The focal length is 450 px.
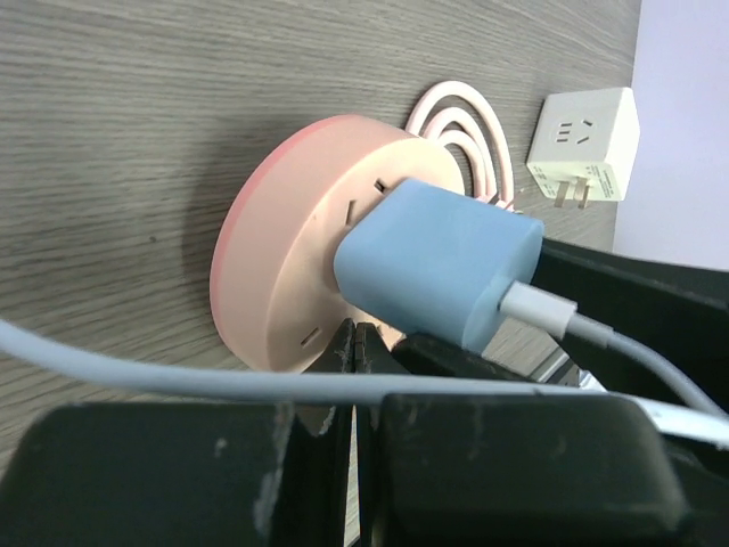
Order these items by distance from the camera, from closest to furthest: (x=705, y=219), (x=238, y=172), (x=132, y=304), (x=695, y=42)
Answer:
1. (x=132, y=304)
2. (x=238, y=172)
3. (x=695, y=42)
4. (x=705, y=219)

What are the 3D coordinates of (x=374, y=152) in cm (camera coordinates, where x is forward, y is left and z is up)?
(12.3, -0.2, 3.4)

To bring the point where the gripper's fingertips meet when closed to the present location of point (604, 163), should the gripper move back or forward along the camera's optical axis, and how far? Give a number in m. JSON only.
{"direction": "forward", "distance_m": 0.147}

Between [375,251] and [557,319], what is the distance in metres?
0.05

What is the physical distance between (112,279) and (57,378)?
3.0cm

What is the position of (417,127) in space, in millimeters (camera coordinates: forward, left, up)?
(215, -25, 72)

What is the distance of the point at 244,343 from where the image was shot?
12.9 centimetres

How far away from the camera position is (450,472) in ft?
0.10

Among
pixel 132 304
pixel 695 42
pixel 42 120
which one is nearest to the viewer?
pixel 42 120

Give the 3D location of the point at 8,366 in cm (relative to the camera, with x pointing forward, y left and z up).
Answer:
(11.1, 8.9, -2.3)

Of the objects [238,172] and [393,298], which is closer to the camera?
[393,298]

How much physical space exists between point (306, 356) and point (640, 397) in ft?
0.35

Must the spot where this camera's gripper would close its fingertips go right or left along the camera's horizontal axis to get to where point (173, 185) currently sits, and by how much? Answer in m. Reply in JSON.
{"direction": "left", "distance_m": 0.055}

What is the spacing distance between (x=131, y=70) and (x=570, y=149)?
0.28 metres

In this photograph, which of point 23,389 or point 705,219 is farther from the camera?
point 705,219

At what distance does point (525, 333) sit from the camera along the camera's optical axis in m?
0.39

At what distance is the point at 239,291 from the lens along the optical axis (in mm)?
124

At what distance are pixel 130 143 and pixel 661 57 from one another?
25.35 inches

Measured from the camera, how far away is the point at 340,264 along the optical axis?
124 millimetres

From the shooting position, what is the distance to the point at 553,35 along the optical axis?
0.33m

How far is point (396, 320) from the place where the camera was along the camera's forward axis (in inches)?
4.70

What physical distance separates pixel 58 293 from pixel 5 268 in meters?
0.01

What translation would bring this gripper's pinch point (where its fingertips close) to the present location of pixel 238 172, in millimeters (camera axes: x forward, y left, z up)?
(2, 40, 53)

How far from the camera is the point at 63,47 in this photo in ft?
0.36

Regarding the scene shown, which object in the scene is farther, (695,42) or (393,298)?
(695,42)

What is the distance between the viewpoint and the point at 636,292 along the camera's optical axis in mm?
121

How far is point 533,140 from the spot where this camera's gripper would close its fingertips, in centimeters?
25.1
